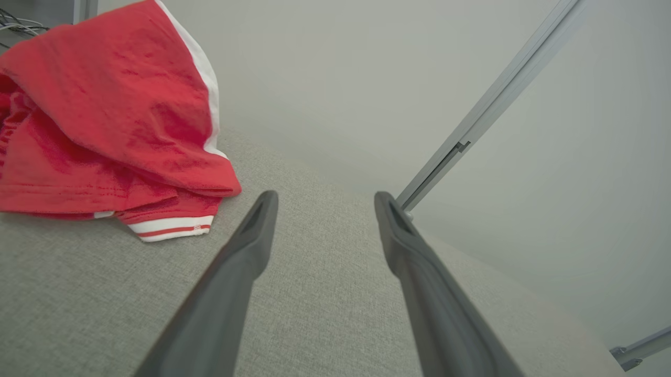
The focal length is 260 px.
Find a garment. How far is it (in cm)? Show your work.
Pixel: (110, 153)
Opposite edges: (81, 23), (125, 223)
Apparent span = sqrt((125 - 81)^2 + (223 - 23)^2) = 205 px
Physical span ≈ 14.5 cm
Distance = focal length * physical span / apparent span = 260 * 14.5 / 205 = 18.4 cm
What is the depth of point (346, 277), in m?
0.270
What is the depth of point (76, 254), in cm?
17.0
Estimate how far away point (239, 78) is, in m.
0.653
